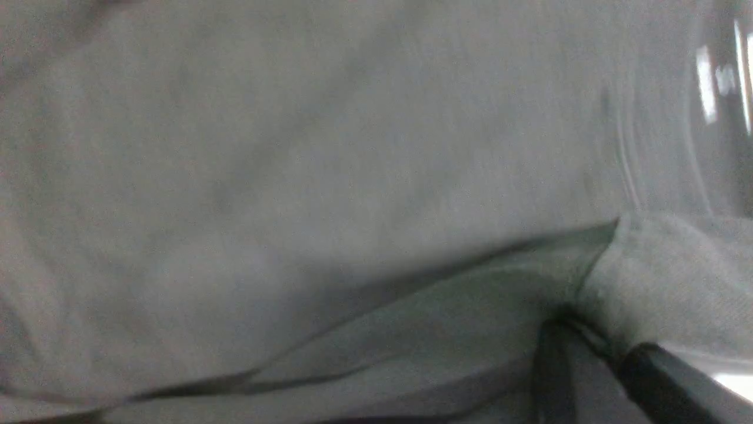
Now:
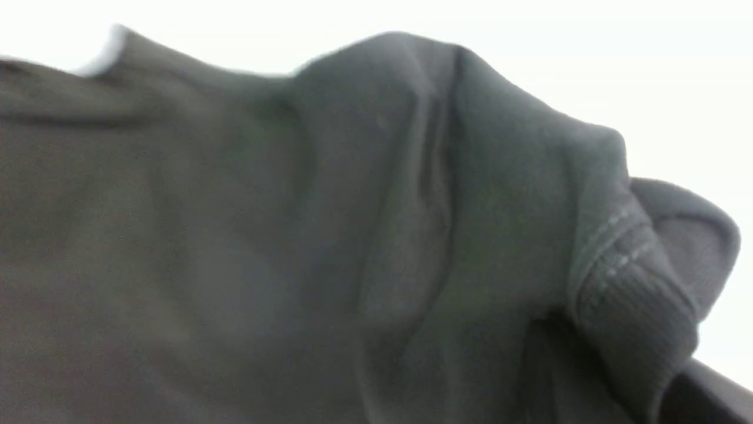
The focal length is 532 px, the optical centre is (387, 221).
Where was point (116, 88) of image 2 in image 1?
out of view
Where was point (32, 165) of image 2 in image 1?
out of view
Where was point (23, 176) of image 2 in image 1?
out of view
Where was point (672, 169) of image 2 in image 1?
out of view
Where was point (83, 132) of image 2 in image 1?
out of view
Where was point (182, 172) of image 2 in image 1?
out of view
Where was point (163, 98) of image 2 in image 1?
out of view
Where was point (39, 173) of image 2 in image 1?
out of view
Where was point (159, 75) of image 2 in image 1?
out of view
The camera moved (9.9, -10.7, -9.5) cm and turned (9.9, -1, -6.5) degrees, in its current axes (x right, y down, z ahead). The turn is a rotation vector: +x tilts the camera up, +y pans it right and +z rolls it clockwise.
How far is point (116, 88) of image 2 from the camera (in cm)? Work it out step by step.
In image 1: out of view, so can't triangulate
Estimated depth ≈ 29.0 cm
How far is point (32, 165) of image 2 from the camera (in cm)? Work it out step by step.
In image 1: out of view, so can't triangulate
Estimated depth ≈ 27.2 cm
